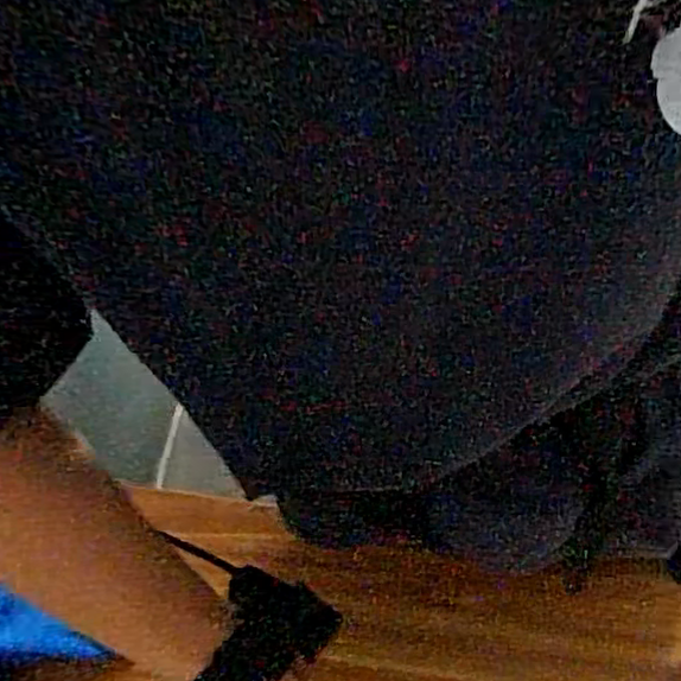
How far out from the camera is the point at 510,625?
418 millimetres

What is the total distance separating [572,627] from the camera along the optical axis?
0.401 m

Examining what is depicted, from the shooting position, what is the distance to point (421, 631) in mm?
429

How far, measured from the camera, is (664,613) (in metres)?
0.372

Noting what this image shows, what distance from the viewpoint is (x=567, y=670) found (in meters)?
0.389

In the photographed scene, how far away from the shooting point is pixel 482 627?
422 millimetres

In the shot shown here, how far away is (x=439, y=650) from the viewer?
42.2cm

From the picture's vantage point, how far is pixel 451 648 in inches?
16.56
